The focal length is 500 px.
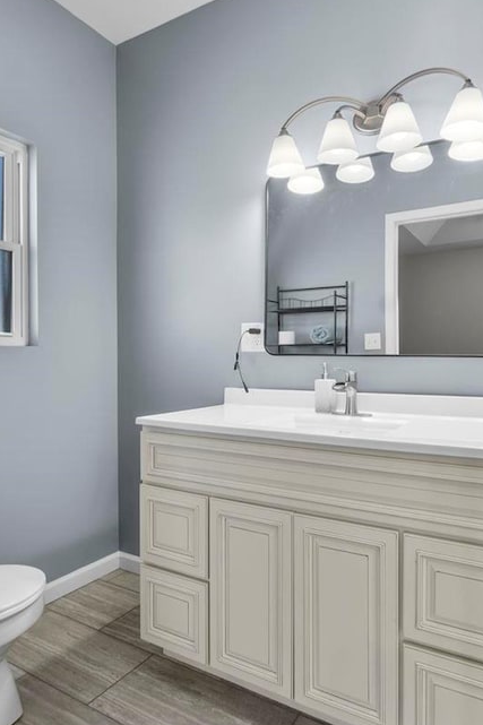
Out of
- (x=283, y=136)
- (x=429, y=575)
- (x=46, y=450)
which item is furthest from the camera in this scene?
(x=46, y=450)

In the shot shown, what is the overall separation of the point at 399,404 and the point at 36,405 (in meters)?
1.53

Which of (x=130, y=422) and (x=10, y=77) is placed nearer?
(x=10, y=77)

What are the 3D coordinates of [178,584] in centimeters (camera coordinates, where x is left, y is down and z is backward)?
(21, 73, -165)

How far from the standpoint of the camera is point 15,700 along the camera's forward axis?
154 centimetres

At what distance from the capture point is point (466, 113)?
1549 millimetres

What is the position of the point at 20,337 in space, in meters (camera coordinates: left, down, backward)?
(0.95, -0.11, -2.22)

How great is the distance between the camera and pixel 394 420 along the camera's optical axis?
1.71 m

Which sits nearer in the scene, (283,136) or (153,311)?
(283,136)

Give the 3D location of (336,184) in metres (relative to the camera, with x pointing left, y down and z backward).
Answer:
(-0.38, -0.69, -1.95)

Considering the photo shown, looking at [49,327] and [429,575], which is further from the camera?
[49,327]

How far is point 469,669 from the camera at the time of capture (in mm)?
1140

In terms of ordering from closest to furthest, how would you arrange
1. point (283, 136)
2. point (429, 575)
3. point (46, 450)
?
point (429, 575) → point (283, 136) → point (46, 450)

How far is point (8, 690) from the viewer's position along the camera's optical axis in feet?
5.02

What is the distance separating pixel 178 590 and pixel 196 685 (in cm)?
35

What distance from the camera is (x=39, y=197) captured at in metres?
2.23

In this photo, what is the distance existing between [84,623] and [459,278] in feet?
6.58

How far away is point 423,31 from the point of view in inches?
69.4

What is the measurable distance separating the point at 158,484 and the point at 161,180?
1499mm

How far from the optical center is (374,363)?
6.11ft

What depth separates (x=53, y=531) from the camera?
2282 mm

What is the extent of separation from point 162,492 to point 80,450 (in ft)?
2.92

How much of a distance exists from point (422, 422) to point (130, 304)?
1.58 meters
